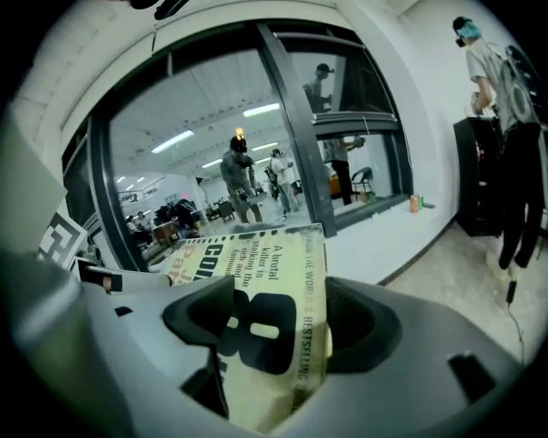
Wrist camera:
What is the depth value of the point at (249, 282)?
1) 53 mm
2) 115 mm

2

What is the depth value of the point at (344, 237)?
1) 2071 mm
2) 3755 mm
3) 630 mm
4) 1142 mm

3

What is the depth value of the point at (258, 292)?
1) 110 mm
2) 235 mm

1

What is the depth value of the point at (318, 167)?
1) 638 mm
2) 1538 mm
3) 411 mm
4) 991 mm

1

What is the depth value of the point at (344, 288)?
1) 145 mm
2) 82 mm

2

